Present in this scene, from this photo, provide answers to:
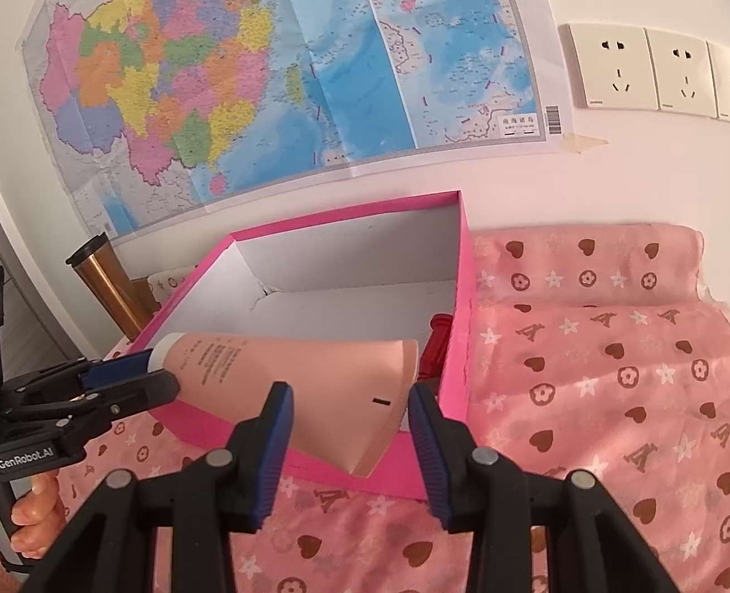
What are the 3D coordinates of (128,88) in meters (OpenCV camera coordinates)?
(-0.358, -0.326, 0.363)

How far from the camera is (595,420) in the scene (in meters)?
0.202

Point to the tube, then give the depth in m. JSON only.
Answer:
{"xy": [339, 391], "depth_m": 0.125}

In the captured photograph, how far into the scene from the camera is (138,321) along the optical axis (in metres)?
0.512

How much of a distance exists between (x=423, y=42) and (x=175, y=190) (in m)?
0.411

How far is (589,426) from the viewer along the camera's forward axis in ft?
0.656

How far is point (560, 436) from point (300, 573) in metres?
0.209

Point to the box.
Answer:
[465, 346]

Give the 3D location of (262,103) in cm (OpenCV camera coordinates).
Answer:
(-11.4, -22.3, 33.8)

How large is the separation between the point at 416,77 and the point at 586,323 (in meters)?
0.282

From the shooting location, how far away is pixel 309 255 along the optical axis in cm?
40.7

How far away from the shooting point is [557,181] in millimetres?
296

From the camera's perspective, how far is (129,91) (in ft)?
1.202

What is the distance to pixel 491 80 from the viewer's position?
25.9 cm

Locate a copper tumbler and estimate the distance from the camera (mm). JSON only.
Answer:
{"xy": [107, 285], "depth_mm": 454}

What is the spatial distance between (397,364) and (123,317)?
56.0 centimetres

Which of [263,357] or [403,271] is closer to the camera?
[263,357]

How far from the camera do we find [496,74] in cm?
25.3

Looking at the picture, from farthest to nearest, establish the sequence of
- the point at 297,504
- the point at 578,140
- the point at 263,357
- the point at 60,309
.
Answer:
the point at 60,309
the point at 578,140
the point at 297,504
the point at 263,357

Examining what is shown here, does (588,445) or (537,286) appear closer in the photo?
(588,445)
